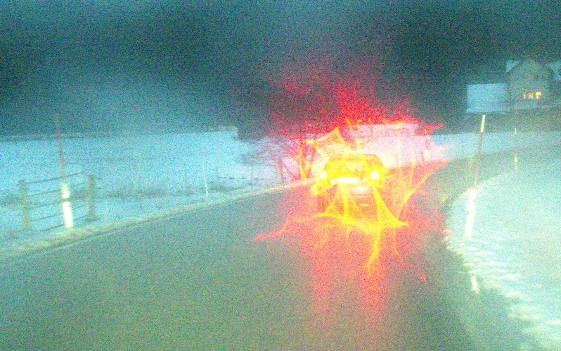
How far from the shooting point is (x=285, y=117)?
65.9 meters

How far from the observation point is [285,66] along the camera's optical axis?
220ft

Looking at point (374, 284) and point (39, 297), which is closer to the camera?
point (39, 297)

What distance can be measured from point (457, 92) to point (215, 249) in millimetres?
5262

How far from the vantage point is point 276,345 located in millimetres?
8187

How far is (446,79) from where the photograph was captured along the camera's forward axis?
1778 cm

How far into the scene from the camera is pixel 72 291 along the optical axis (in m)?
11.1

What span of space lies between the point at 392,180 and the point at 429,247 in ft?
19.8

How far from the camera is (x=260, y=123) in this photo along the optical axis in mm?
68172

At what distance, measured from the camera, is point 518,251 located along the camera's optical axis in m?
16.4

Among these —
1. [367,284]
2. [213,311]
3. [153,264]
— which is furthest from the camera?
[153,264]

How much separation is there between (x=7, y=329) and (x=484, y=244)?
10883 millimetres

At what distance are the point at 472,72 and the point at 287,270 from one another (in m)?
6.20

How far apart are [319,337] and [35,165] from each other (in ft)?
37.8

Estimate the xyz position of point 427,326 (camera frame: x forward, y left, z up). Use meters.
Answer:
(9.18, -1.37, -1.40)

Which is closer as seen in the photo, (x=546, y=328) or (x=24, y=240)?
(x=546, y=328)

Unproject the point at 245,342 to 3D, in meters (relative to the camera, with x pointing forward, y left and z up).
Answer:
(8.40, 0.28, -1.42)

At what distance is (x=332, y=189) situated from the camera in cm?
2426

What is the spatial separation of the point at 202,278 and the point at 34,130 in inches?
297

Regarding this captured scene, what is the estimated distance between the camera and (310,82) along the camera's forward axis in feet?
224

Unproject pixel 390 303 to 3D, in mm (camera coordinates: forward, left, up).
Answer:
(10728, -1195, -1397)

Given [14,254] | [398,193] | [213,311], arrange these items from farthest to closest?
[398,193]
[14,254]
[213,311]

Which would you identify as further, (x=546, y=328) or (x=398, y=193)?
(x=398, y=193)
